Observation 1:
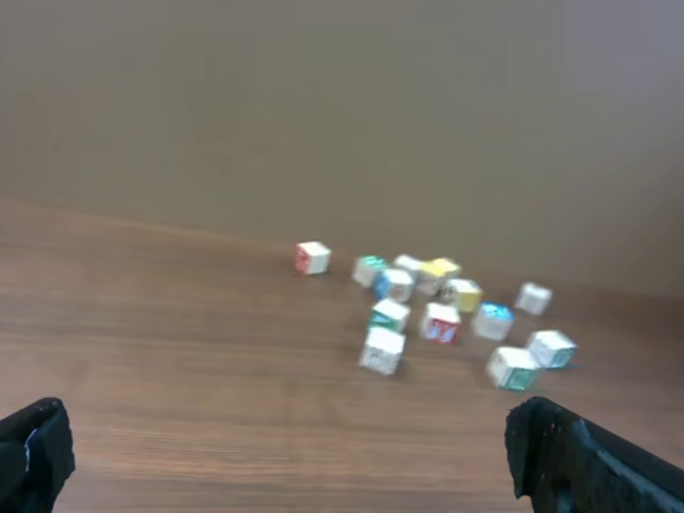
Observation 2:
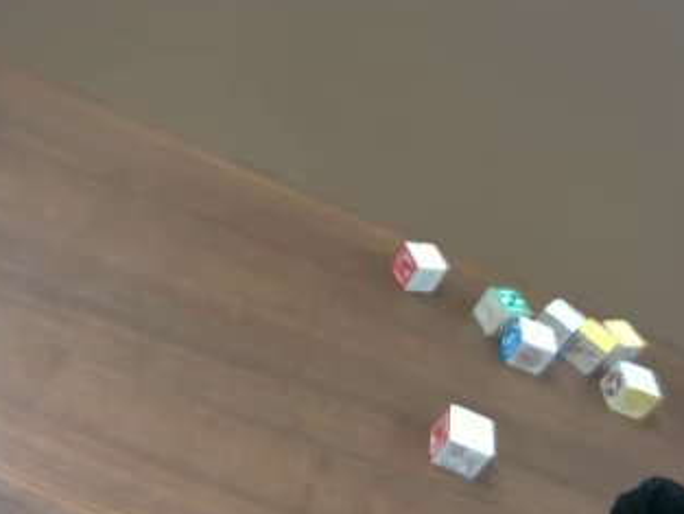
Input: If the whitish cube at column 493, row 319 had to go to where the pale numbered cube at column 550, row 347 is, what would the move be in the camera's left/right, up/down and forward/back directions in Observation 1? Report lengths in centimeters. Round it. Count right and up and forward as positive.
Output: +5, -3, -3
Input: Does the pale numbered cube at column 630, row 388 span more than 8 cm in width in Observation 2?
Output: no
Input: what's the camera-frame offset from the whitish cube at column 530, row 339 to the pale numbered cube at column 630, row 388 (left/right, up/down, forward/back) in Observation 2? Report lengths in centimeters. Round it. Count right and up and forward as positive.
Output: +8, -4, +0
